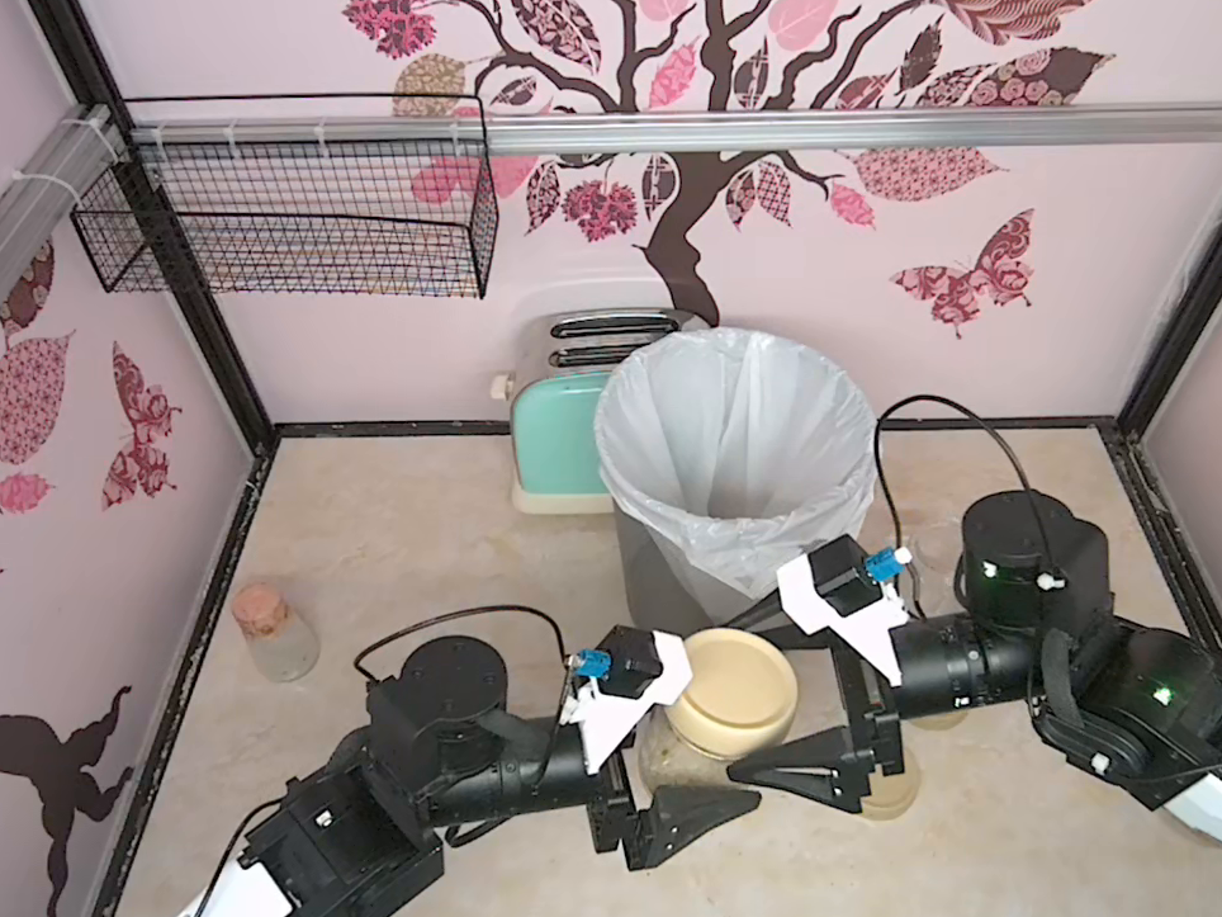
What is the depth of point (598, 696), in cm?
51.2
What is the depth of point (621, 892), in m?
0.857
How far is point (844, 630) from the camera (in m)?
0.492
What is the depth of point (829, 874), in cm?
87.1
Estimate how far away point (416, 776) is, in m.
0.488
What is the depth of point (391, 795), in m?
0.521
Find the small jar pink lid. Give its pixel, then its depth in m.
(279, 637), 0.938 m
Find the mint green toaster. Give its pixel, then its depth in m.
(555, 403), 1.025 m
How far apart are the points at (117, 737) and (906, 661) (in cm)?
82.7
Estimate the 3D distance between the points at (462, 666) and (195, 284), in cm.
77.5
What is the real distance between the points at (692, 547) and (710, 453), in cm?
24.3
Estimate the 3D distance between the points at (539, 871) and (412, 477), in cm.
54.0
